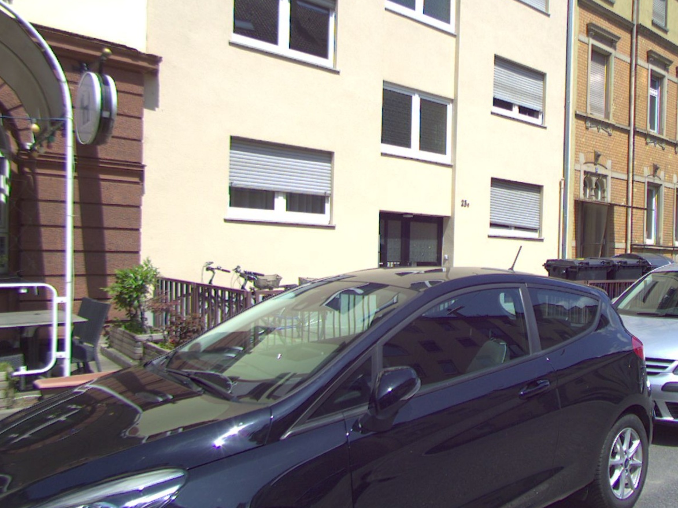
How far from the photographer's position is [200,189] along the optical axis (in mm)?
9251

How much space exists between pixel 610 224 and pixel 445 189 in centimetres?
632

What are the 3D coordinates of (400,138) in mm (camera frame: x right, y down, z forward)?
(1524, -2709, 13967)

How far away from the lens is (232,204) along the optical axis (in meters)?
9.87

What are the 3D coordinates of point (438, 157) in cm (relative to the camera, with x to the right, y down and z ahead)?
(215, -198, 1211)

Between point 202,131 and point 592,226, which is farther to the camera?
point 592,226

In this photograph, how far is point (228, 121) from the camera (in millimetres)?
9442

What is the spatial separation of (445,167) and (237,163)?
4.66 m

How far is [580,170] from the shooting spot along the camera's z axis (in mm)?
14594

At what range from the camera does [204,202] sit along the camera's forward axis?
9.29 meters

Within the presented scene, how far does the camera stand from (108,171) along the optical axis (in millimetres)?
8377

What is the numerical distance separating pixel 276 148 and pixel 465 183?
14.5ft

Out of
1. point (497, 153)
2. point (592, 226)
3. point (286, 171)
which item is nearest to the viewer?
point (286, 171)

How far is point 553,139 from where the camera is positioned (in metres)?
14.0

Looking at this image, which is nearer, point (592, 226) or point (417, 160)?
point (417, 160)

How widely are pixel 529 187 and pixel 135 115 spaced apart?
29.7 feet

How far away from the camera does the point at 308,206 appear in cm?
1066

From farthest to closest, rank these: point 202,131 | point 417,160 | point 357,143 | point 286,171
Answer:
point 417,160
point 357,143
point 286,171
point 202,131

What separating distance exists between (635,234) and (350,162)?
33.2 ft

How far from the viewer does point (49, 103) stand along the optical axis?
7990 mm

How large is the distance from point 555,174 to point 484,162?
2659 millimetres

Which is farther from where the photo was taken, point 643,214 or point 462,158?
point 643,214

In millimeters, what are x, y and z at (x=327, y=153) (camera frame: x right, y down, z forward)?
(-183, -1745, 10522)
